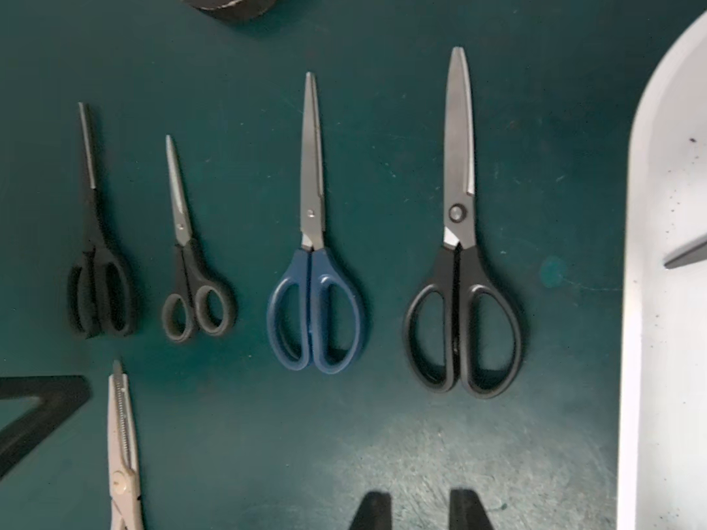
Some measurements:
- From the camera's view, is it false that the small black-handled scissors located at (101,288) is to the left of the gripper?
- No.
- Which of the image's two halves, left or right, should you print if you want the small black-handled scissors located at (101,288) in the print?
- Left.
